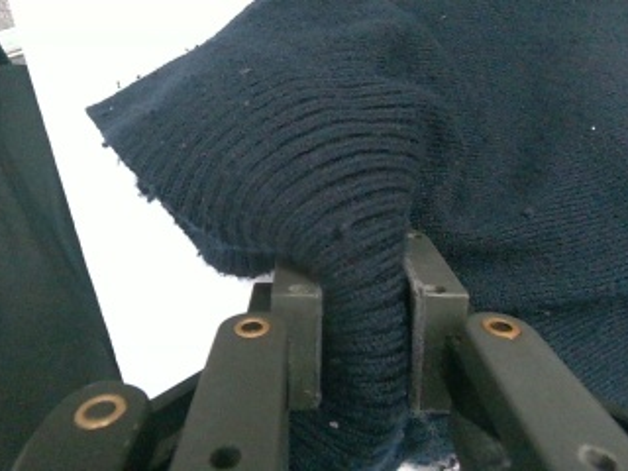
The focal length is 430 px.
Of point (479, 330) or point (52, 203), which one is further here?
point (52, 203)

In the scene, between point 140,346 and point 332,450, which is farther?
point 140,346

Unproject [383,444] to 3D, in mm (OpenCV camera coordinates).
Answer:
(14, 41, 84)

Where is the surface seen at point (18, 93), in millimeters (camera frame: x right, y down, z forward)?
(-208, -100, 296)

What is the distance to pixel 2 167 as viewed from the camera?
27.6 centimetres

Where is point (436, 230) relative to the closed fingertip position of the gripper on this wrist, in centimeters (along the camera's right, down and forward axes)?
(2.8, -1.0, 1.3)

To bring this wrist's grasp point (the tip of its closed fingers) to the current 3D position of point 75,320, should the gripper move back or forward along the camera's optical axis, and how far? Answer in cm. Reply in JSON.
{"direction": "forward", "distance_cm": 13.4}

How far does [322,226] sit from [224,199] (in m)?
0.023

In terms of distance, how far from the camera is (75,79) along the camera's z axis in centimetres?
19.9

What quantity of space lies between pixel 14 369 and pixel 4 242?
0.261 ft

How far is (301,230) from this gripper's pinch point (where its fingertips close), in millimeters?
28

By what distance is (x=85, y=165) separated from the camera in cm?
18.3

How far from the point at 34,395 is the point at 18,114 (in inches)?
7.43

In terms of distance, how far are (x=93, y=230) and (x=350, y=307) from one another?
133 mm

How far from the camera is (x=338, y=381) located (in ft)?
0.273

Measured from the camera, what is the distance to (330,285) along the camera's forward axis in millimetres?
85

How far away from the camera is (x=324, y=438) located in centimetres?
8.4

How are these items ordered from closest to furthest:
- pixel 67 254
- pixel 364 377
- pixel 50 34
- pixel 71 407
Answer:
pixel 71 407, pixel 364 377, pixel 50 34, pixel 67 254

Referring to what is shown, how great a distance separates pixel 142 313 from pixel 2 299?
0.143m

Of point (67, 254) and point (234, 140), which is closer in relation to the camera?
point (234, 140)

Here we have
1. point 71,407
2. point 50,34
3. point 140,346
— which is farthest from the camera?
point 50,34

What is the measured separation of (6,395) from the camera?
226 millimetres

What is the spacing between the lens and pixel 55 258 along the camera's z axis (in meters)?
0.261

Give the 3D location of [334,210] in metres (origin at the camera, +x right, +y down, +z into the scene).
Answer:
(0.004, -0.005, 0.088)

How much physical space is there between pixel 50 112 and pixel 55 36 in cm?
4.7

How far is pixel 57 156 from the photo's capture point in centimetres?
18.4

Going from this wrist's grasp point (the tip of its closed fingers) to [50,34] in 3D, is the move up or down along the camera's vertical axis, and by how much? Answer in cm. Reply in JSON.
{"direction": "up", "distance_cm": 10.8}
